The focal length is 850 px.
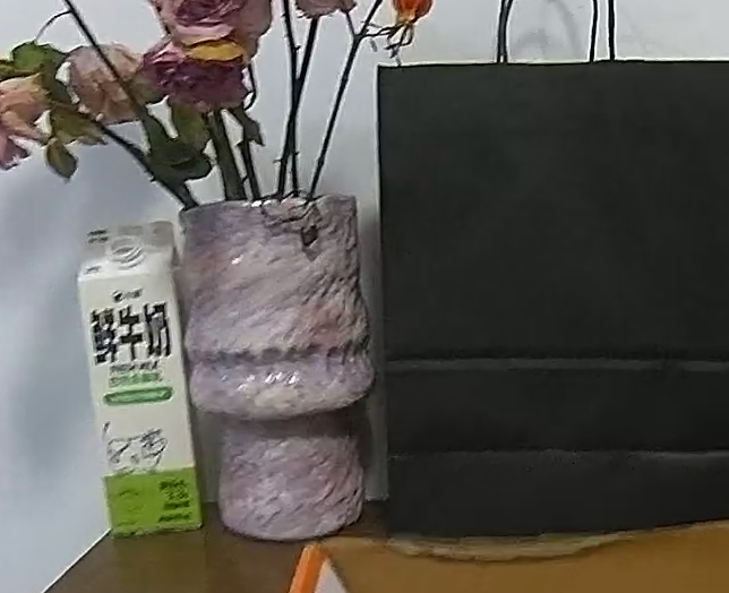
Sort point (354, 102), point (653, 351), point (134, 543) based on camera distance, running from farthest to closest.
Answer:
point (354, 102) → point (134, 543) → point (653, 351)

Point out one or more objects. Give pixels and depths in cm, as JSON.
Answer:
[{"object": "milk carton", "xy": [143, 383], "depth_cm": 61.0}, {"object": "black paper bag", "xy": [568, 291], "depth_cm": 54.9}]

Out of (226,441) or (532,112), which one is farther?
(226,441)

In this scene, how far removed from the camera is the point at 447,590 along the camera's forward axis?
15.47 inches

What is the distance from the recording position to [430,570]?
0.392 metres

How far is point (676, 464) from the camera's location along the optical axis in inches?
21.20

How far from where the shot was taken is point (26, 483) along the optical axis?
74.6cm

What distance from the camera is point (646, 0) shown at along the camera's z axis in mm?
624

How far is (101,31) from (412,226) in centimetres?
34.5

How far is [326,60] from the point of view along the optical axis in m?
0.657

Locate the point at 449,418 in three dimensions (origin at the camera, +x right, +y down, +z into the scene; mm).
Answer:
(58, 81, 565)

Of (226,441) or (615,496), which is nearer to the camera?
(615,496)

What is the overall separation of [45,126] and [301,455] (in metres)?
0.289

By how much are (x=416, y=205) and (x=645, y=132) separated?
0.526 ft

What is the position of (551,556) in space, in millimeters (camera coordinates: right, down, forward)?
(92, 123, 388)

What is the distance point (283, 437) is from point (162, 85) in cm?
25.6

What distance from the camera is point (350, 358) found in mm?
585

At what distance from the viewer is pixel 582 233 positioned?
1.789ft
